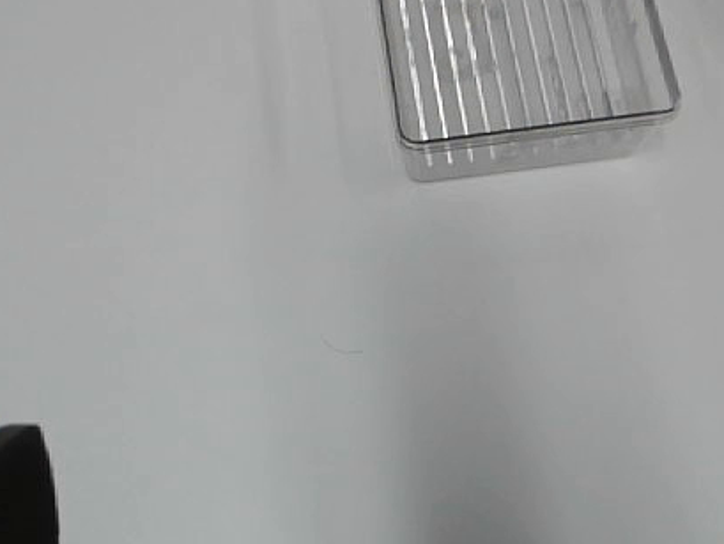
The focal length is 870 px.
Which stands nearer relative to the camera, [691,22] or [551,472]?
[551,472]

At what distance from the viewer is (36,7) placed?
1.579 ft

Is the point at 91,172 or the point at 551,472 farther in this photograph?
the point at 91,172

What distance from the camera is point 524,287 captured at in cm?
42.0

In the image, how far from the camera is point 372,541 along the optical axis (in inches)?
15.07

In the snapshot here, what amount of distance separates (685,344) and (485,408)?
3.94 inches

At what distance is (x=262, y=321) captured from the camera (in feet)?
1.376

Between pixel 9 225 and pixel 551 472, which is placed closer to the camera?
pixel 551 472

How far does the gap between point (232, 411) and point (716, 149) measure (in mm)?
274

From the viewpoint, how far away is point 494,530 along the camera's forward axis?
0.382 meters

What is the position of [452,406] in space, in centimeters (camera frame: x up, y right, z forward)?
(-6.2, 4.2, 40.2)

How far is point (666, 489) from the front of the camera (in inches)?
15.16

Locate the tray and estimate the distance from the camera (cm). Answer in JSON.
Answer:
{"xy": [519, 15], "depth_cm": 47.1}

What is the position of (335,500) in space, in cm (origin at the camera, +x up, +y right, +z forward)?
(-10.1, -1.2, 39.0)

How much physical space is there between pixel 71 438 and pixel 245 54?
0.213 m

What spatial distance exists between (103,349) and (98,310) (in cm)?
2.0

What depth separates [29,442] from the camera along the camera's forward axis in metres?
0.115

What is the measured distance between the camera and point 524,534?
0.381 metres
